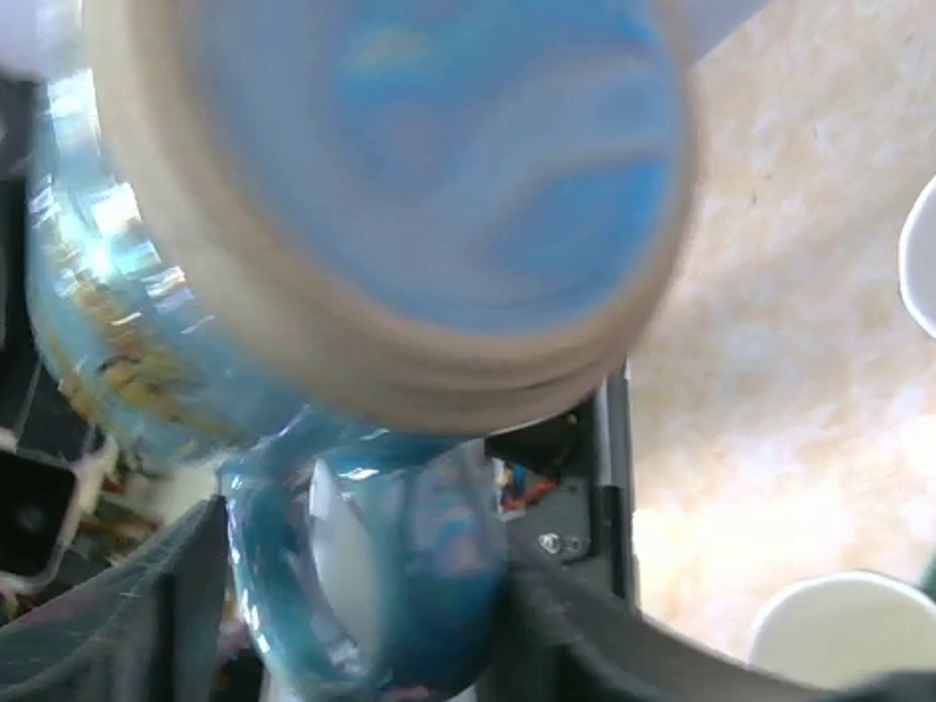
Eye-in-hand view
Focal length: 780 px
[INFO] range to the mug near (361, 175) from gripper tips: 3.2 in
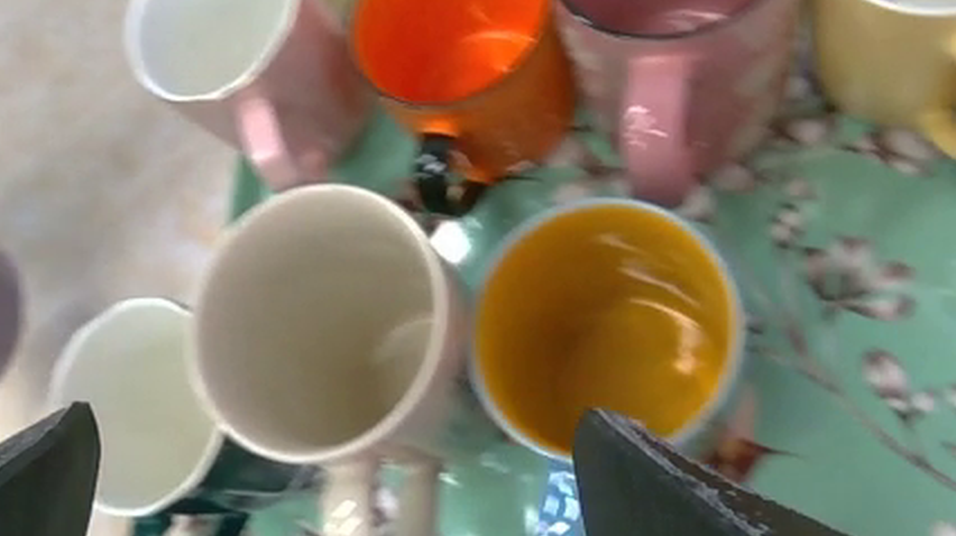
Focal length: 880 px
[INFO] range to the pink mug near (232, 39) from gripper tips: 12.1 in
